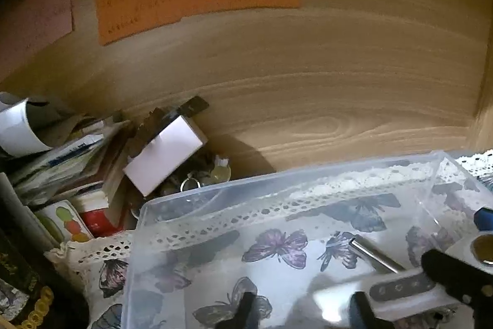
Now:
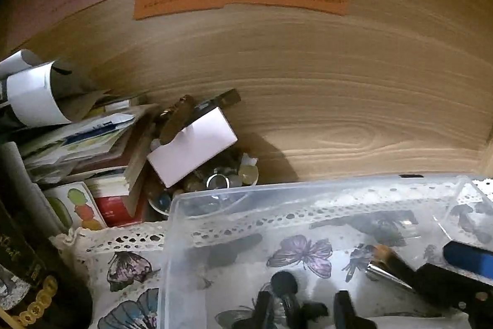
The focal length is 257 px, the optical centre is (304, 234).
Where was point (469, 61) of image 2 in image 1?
[440, 35]
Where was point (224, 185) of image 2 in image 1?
[195, 187]
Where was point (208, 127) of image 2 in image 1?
[174, 135]
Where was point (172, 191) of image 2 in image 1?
[149, 199]
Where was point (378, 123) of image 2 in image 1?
[351, 109]
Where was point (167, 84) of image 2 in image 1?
[139, 100]
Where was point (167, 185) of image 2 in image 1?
[145, 194]
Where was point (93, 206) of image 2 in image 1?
[79, 221]
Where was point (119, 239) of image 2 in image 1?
[106, 248]
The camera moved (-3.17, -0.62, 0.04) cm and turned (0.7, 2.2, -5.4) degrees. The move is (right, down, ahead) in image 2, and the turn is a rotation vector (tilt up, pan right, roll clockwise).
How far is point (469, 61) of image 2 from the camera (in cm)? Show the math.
In image 1: (440, 35)
Lens distortion: too large to triangulate
Depth by eye ≈ 24.4 cm
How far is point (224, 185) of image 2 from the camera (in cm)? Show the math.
In image 1: (195, 187)
Lens distortion: too large to triangulate
Depth by eye ≈ 20.3 cm
